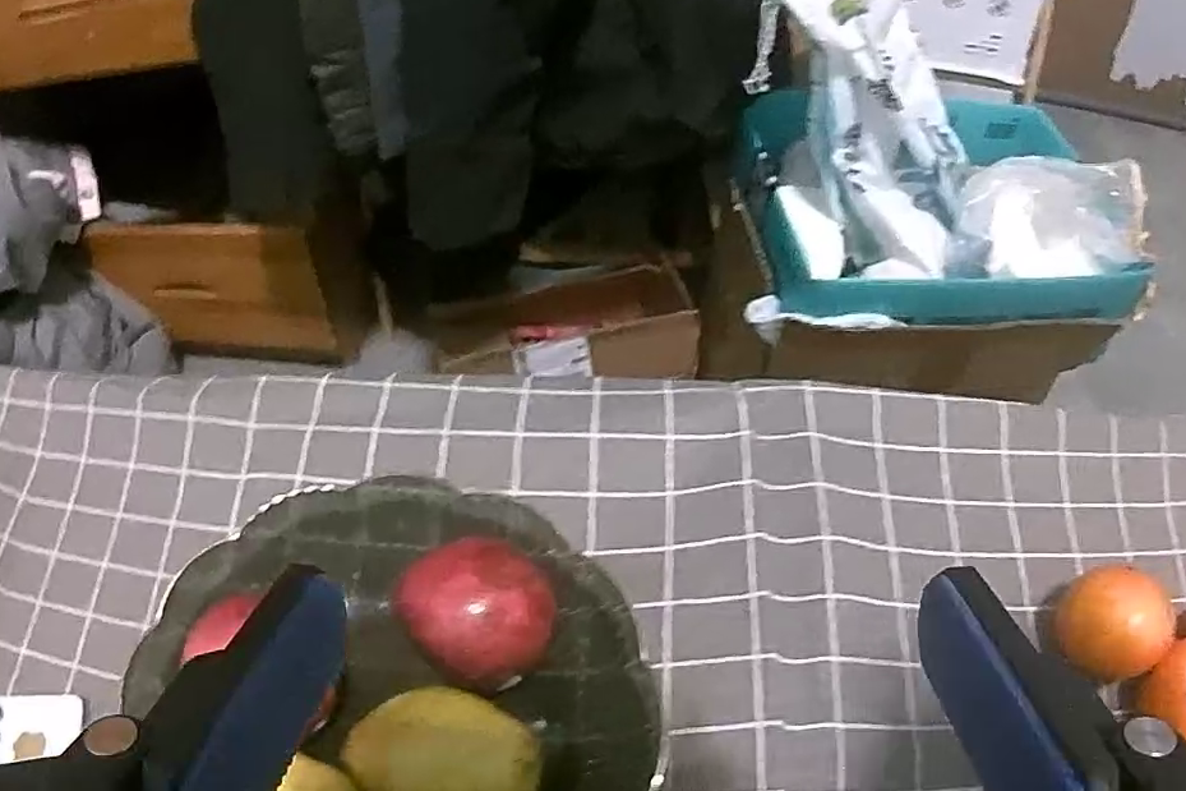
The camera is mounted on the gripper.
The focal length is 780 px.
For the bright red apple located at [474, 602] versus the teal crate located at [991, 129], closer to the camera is the bright red apple.
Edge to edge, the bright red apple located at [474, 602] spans 2.6 inches.
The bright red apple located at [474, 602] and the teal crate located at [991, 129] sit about 28.6 inches from each other.
